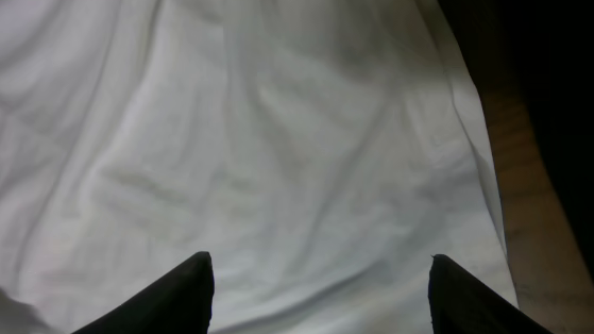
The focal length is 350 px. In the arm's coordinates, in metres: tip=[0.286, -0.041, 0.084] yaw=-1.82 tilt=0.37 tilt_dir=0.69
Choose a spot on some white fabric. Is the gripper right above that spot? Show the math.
White fabric: pixel (222, 118)
Going straight down, the gripper lands at: (375, 184)
Offset right in the image ≈ -0.092 m
Offset up in the image ≈ 0.031 m
Image right, in the arm's axes = (cos(yaw), sin(yaw)) = (cos(-1.82), sin(-1.82)) = (-0.247, -0.969)
Image up, in the arm's axes = (-sin(yaw), cos(yaw)) = (0.969, -0.247)
Move = offset right · image right + offset up · image up = -0.092 · (-0.247, -0.969) + 0.031 · (0.969, -0.247) = (0.053, 0.081) m
New position = tip + move = (0.286, -0.041) + (0.053, 0.081) = (0.339, 0.040) m
Distance to move = √(0.053² + 0.081²) = 0.097 m
Lined up (within 0.02 m)? 0.097 ≥ 0.02, so no
